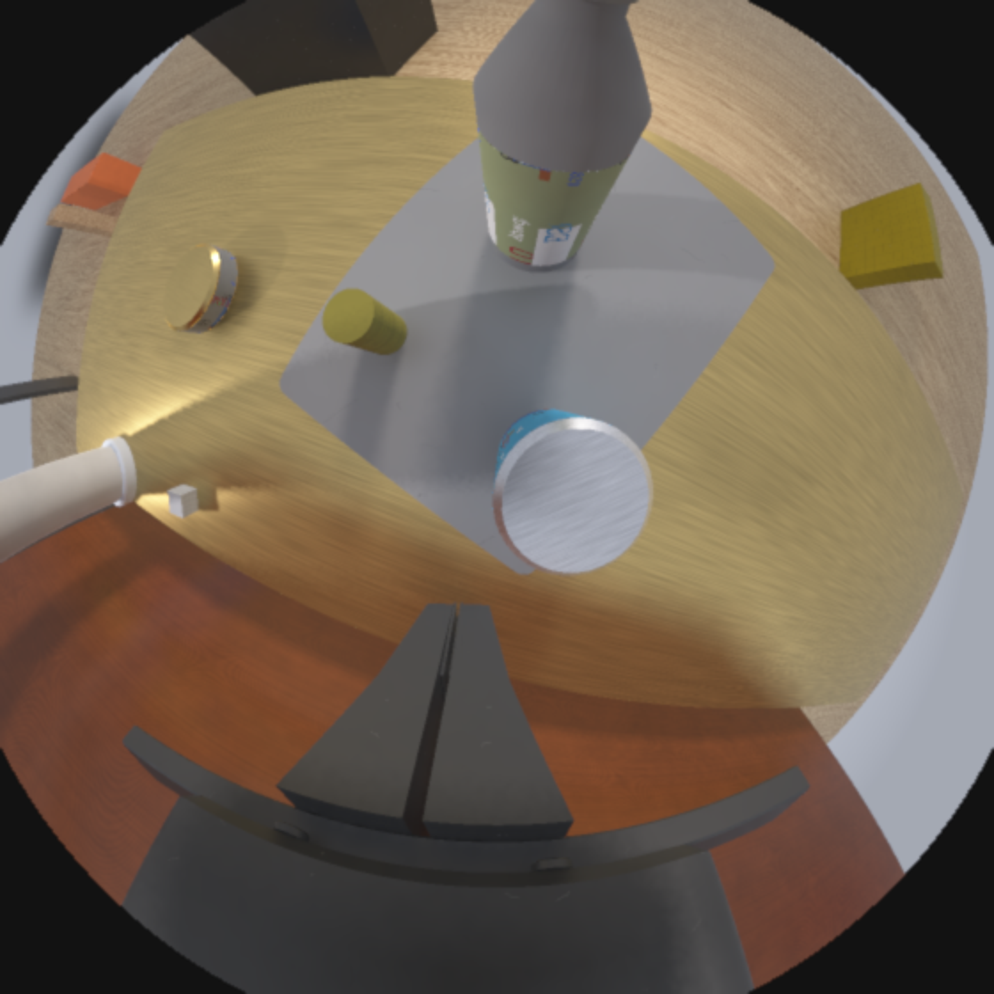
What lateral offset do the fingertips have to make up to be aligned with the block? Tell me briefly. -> My estimate is 0.306 metres left.
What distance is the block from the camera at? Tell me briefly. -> The depth is 0.248 metres.
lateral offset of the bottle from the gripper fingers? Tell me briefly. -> It's 0.030 metres right.
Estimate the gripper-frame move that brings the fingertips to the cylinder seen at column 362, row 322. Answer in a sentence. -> The move is 0.063 metres left, 0.105 metres up and 0.106 metres forward.
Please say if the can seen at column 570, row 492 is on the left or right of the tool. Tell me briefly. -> Right for the can seen at column 570, row 492.
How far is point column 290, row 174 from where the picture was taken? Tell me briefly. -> Point column 290, row 174 sits about 0.177 metres away.
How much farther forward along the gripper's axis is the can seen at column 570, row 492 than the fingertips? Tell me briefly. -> Roughly 0.061 metres ahead of the tips.
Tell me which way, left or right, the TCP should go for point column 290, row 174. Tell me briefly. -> Left, as far as I can tell.
